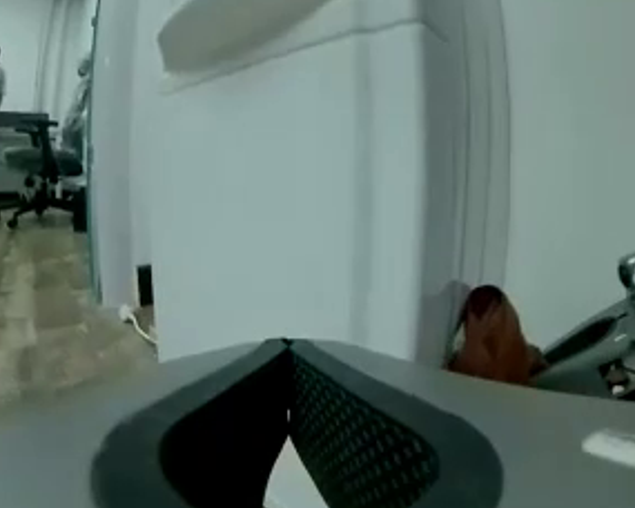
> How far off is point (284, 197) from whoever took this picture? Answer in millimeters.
~207 mm
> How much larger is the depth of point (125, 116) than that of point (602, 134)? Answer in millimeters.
~348 mm
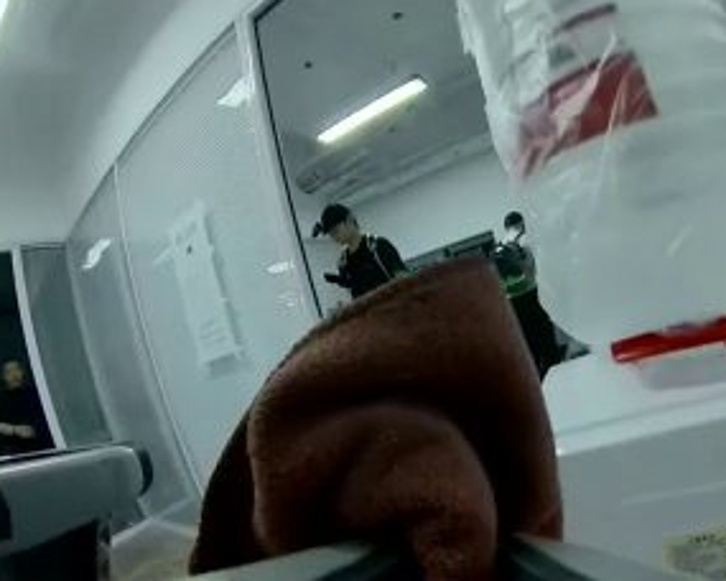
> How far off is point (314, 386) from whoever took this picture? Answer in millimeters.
~100 mm
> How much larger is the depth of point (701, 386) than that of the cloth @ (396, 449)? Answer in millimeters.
~133 mm
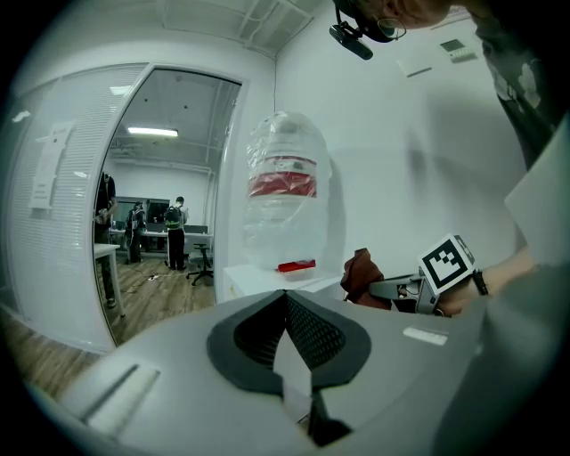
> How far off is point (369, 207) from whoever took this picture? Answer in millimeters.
~338 mm
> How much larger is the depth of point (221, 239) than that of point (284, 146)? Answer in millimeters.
~524 mm
